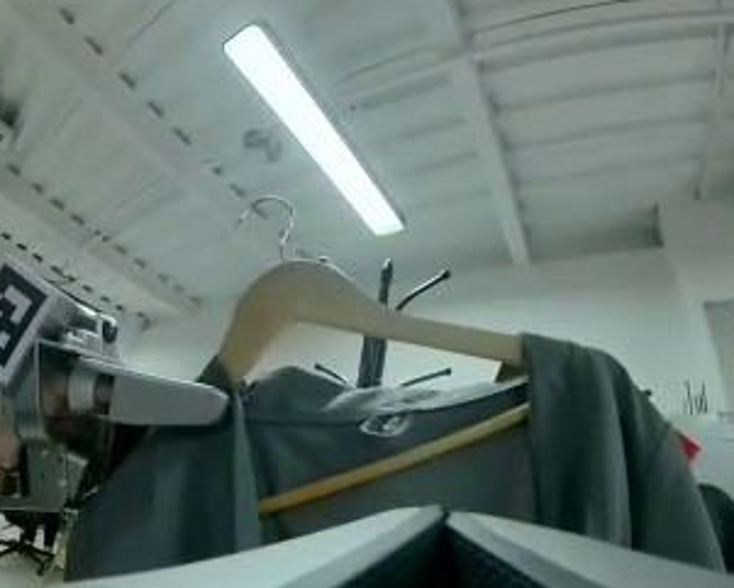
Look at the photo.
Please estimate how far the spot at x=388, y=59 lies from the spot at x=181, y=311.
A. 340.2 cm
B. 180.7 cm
A

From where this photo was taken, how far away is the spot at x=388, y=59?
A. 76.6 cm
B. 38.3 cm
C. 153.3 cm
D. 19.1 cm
C

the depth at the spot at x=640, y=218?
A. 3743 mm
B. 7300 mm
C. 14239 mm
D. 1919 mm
D

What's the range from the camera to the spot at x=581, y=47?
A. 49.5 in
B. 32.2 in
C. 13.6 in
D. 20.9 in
A

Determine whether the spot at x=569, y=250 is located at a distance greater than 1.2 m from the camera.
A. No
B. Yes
B

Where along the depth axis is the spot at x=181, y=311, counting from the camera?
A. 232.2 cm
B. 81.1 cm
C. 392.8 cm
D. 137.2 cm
C

